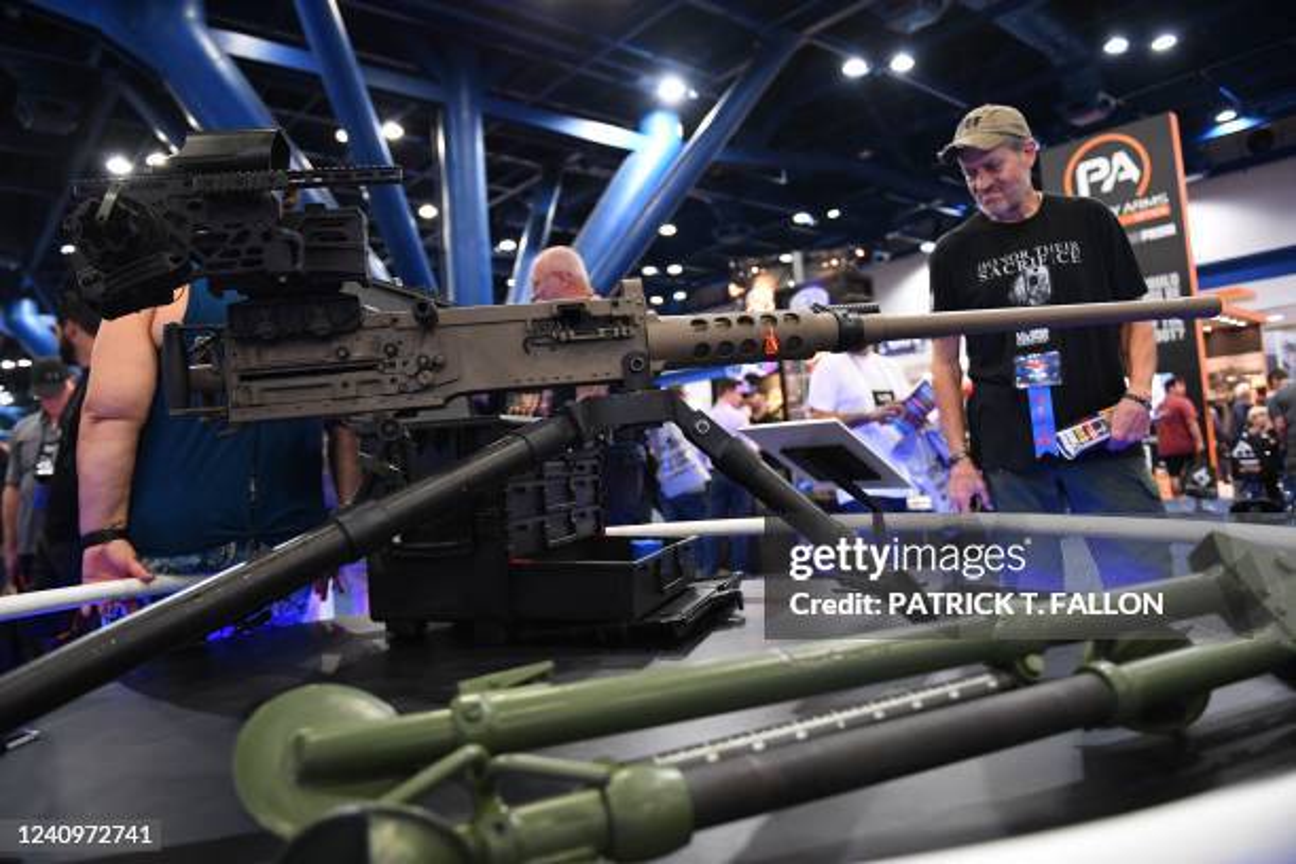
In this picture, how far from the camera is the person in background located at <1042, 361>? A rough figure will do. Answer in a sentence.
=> It's about 2.3 metres away.
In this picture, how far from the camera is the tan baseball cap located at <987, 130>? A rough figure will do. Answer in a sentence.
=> It's about 2.3 metres away.
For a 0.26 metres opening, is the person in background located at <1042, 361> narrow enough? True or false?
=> False
